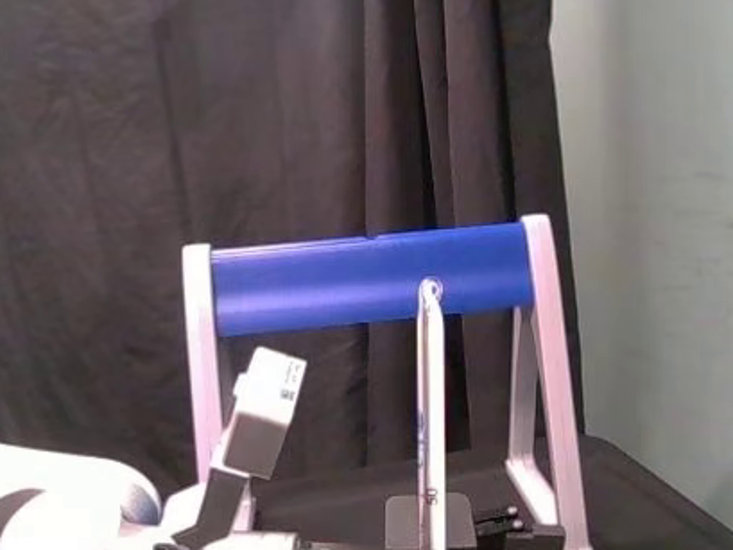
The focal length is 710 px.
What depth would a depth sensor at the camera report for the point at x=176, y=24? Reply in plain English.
Maybe 121 cm.
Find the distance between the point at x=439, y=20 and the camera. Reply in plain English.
It's 96 cm away.
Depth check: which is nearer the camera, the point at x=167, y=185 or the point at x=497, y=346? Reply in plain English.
Pretty sure it's the point at x=497, y=346.
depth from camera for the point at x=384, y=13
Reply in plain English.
It's 105 cm away.
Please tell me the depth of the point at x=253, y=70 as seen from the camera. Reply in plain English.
Looks like 121 cm.
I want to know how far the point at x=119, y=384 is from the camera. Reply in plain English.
I'd estimate 132 cm.
